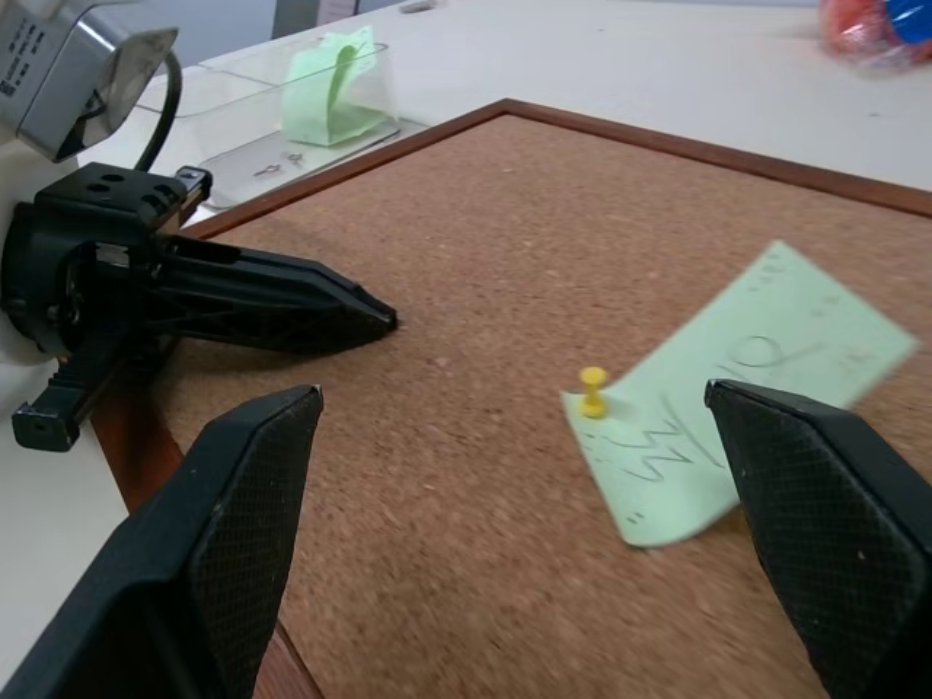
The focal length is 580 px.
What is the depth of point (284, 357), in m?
0.196
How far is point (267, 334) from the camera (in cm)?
18.6
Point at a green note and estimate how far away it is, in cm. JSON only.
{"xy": [318, 115], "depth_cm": 38.1}
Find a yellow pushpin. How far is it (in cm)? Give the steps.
Location: (593, 377)
Edges: (593, 367), (593, 418)
Apparent span = 418 - 367 = 51 px
True span ≈ 1.4 cm
Depth = focal length · true span / apparent span = 580 · 1.4 / 51 = 15.9 cm
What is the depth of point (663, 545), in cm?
12.6
